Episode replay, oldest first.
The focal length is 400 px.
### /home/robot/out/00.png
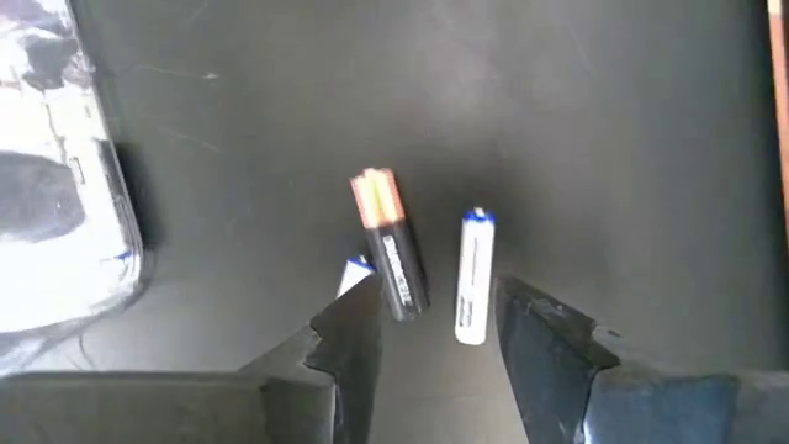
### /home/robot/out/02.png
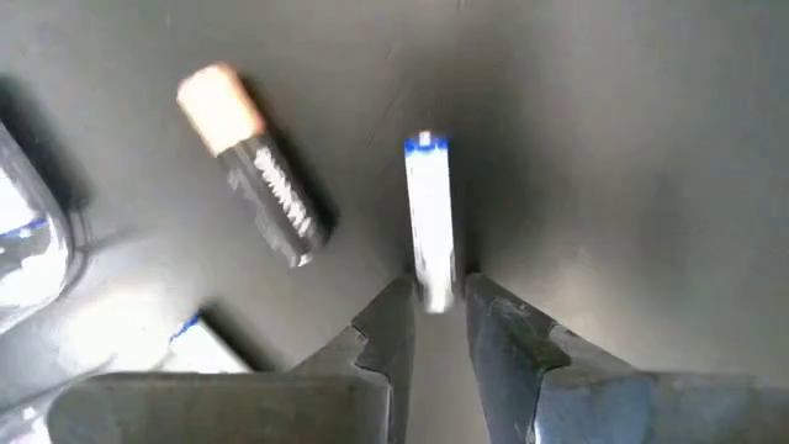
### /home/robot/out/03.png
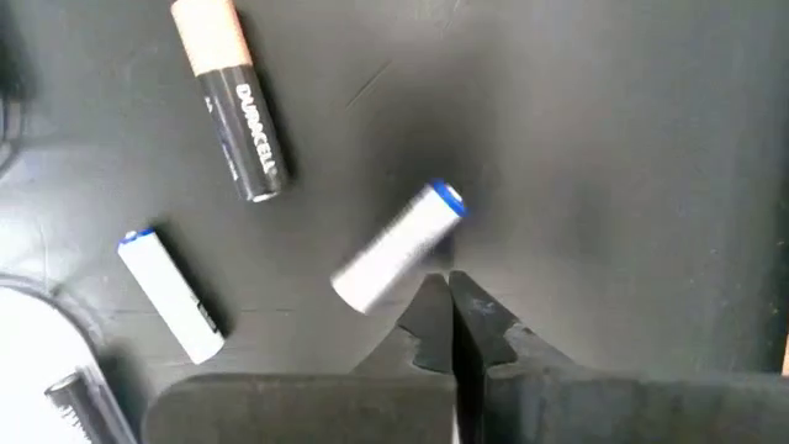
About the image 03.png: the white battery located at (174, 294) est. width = 11 millimeters
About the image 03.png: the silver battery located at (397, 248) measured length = 47 millimeters
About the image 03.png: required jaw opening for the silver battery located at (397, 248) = 14 millimeters
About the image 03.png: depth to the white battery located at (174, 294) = 116 millimeters
